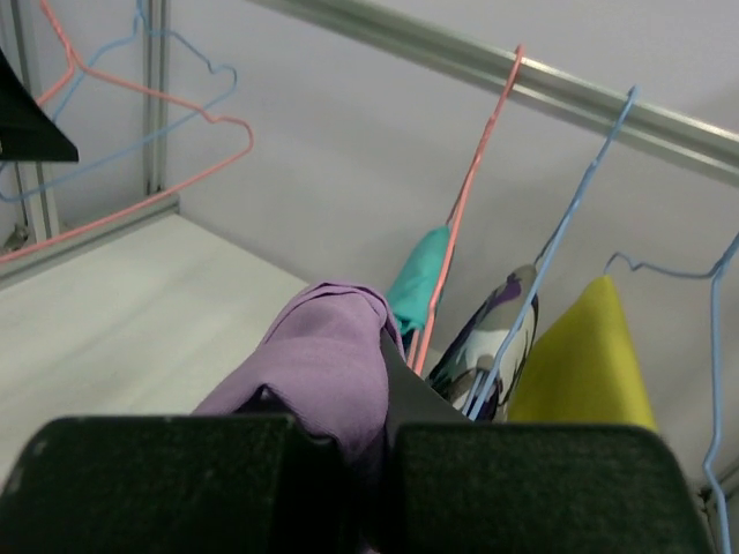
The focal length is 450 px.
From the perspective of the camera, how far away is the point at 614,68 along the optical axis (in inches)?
22.17

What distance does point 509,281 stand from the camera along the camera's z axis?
1.746 ft

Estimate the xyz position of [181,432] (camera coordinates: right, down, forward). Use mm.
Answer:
(-15, 12, 34)

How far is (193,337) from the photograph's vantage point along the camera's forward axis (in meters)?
0.695

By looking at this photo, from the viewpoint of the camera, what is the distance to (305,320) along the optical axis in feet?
0.326

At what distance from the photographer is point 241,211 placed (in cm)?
90.3

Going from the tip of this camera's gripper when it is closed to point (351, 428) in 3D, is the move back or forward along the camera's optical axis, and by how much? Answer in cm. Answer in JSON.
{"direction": "back", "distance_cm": 8.0}

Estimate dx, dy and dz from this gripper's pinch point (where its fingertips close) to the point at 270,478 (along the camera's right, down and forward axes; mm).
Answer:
(-6, -2, -117)

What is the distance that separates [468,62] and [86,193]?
29.98 inches

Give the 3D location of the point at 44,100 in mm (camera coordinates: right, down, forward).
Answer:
(-461, -250, 623)

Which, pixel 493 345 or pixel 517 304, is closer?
pixel 493 345

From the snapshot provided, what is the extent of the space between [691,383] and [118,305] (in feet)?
2.979

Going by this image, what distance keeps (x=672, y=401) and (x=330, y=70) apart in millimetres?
762

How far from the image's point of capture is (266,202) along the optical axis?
0.869 metres

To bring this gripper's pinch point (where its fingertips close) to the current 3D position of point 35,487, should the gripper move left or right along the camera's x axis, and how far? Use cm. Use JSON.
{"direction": "left", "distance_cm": 2.3}

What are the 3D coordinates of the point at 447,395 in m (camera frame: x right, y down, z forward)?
(0.062, 0.098, 0.385)

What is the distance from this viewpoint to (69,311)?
670 mm

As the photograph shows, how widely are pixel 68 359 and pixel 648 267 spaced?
2.692 ft

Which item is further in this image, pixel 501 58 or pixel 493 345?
pixel 493 345

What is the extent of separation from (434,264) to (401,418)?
0.393 metres

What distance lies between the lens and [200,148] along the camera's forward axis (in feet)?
2.897

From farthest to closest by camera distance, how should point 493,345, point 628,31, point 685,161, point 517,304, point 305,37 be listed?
point 305,37 > point 628,31 > point 517,304 > point 493,345 > point 685,161

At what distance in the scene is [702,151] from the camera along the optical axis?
31.9 centimetres

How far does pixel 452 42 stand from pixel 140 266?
67.2 cm

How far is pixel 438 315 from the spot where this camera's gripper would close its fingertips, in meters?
0.684

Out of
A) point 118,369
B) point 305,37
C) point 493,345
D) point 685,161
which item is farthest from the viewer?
point 305,37

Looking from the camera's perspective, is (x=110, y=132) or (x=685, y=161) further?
(x=110, y=132)
